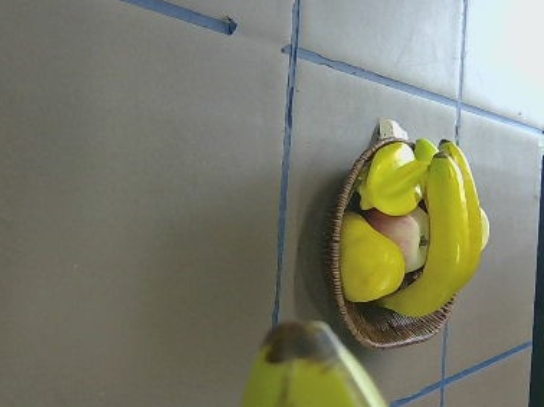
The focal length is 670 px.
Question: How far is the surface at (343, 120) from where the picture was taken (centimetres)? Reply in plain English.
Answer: The surface at (343, 120) sits about 71.9 centimetres away.

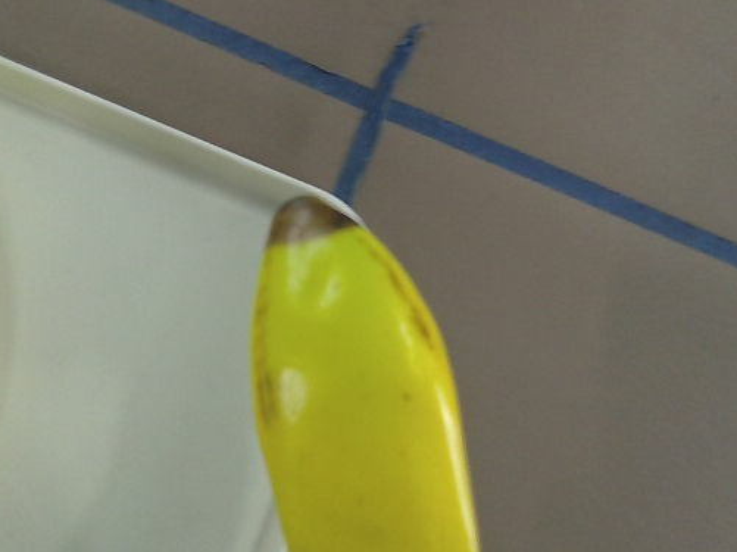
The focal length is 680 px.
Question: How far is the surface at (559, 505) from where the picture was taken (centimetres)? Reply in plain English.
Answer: The surface at (559, 505) sits about 26.0 centimetres away.

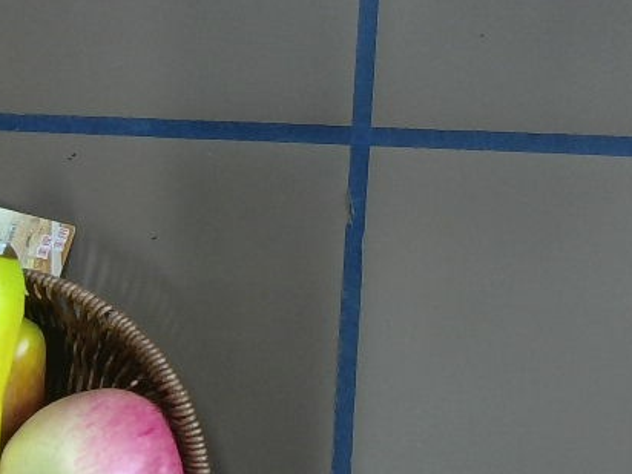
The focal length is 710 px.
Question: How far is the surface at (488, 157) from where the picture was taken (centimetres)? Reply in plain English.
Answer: The surface at (488, 157) sits about 35.8 centimetres away.

